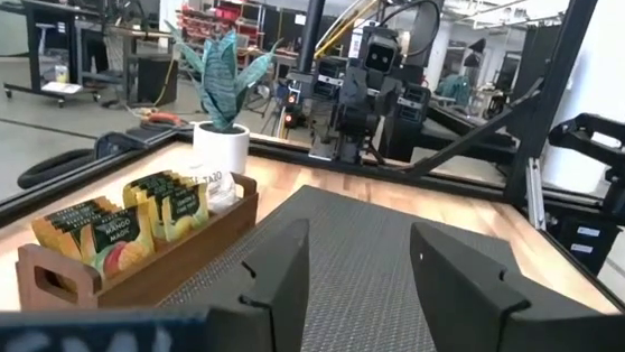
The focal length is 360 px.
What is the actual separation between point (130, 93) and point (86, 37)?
2.021ft

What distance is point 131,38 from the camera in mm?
3377

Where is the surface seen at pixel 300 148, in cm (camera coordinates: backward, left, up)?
(-65.0, 2.0, 4.9)

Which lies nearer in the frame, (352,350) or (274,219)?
(352,350)

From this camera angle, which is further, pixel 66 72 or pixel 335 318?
pixel 66 72

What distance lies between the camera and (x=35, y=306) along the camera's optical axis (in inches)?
9.84

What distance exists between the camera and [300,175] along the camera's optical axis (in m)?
0.559

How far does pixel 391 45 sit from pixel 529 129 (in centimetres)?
27.5

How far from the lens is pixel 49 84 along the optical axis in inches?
125.37

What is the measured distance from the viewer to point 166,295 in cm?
30.4

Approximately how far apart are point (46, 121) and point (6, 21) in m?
1.566

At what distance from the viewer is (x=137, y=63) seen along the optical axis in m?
3.322

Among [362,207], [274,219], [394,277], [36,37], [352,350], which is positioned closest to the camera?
[352,350]

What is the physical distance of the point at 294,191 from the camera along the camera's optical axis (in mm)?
511

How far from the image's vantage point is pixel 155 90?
345.0 centimetres

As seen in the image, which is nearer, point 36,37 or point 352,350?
point 352,350

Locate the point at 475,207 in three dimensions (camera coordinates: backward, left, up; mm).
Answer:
(-549, -253, -50)

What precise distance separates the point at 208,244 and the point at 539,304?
1.035ft

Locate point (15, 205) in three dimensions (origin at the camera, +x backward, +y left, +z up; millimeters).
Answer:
(-373, 294, -29)

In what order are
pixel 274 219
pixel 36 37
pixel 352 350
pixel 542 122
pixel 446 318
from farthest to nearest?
pixel 36 37
pixel 542 122
pixel 274 219
pixel 352 350
pixel 446 318

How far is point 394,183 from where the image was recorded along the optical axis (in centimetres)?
58.9

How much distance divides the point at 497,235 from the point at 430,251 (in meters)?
0.457

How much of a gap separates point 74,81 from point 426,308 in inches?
157.36
